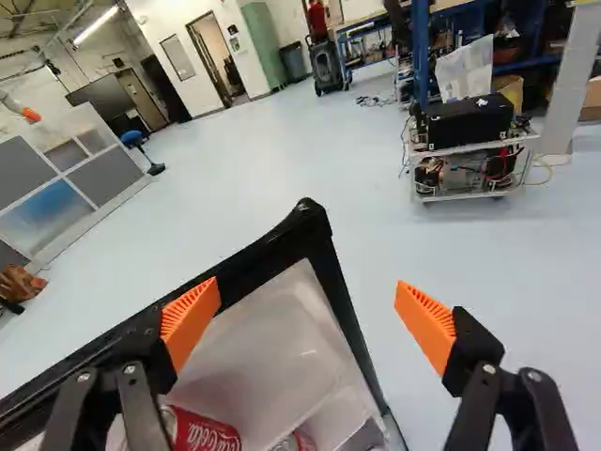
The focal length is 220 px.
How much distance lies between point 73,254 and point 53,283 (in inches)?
17.95

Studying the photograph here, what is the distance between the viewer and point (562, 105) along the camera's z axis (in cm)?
119.3

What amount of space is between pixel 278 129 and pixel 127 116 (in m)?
6.11

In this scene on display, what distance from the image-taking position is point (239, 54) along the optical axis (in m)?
5.57

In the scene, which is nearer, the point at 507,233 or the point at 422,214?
the point at 507,233

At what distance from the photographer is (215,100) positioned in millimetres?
6567

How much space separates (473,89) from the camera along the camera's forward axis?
1094 millimetres

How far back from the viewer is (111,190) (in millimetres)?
3033

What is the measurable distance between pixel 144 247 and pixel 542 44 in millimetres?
3527

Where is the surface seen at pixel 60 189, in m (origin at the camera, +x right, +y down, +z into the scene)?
(-2.934, -0.541, 2.540)

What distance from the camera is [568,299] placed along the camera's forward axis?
0.77 metres

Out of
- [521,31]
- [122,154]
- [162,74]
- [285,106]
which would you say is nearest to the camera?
[521,31]

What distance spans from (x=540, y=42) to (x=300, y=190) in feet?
6.66

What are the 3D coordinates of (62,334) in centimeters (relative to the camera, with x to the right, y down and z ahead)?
(-169.6, 67.4, 147.1)

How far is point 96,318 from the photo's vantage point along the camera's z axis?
4.885 ft

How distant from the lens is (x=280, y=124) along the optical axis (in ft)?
12.11

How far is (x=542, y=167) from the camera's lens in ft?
4.15

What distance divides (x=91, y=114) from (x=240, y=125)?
2.33 metres

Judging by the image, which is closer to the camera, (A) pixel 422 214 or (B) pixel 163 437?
(B) pixel 163 437

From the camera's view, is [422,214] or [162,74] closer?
[422,214]

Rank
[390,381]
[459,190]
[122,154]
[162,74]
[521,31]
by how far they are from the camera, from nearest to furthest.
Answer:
1. [390,381]
2. [459,190]
3. [521,31]
4. [122,154]
5. [162,74]

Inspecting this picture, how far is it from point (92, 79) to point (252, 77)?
14.752 ft

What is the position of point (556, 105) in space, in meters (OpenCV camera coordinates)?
(1.382, -0.730, 1.208)
